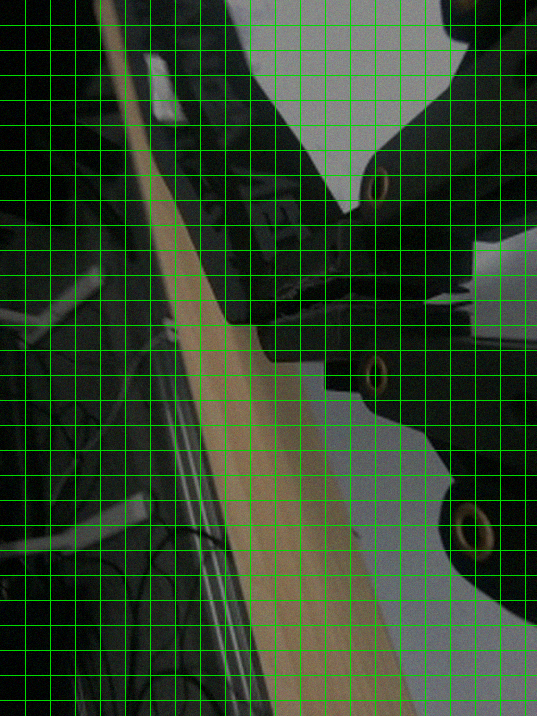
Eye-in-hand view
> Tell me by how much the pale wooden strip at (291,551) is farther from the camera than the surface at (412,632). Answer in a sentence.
The additional distance from the camera to the pale wooden strip at (291,551), beyond the surface at (412,632), is 2.6 inches.
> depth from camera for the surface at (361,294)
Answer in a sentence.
The photo places the surface at (361,294) at a depth of 3.4 inches.
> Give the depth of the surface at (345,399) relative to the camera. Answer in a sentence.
From where the picture was taken, the surface at (345,399) is about 10.3 inches away.
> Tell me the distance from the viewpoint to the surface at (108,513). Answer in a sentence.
The distance between the lens and the surface at (108,513) is 55.2 inches.
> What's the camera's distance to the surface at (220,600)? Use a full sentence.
The camera's distance to the surface at (220,600) comes out to 46.0 inches.
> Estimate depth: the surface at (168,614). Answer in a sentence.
In this image, the depth of the surface at (168,614) is roughly 49.5 inches.
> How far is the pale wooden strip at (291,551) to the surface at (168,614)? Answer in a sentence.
The pale wooden strip at (291,551) and the surface at (168,614) sit about 45.1 inches from each other.
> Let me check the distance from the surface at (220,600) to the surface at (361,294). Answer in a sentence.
From the surface at (220,600) to the surface at (361,294) it is 48.9 inches.
